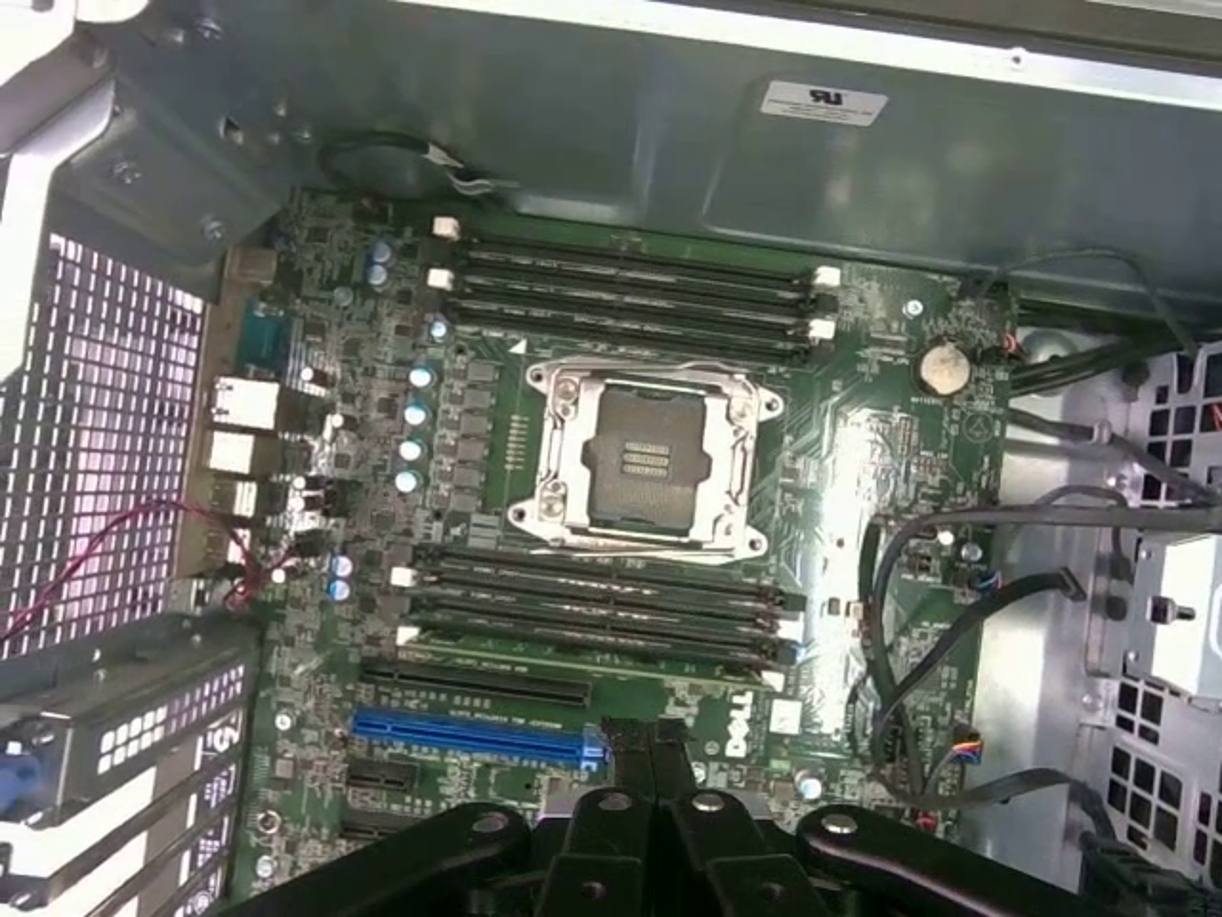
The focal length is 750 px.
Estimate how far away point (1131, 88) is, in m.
0.159
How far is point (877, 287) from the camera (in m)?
0.305
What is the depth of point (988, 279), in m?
0.297
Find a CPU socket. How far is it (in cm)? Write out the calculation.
Pixel: (646, 449)
Endpoints: (540, 450), (752, 468)
Apparent size = √((752 - 540)² + (468 - 450)²) = 213 px
Actual size ≈ 8.4 cm
Depth = focal length · actual size / apparent size = 750 · 8.4 / 213 = 29.6 cm
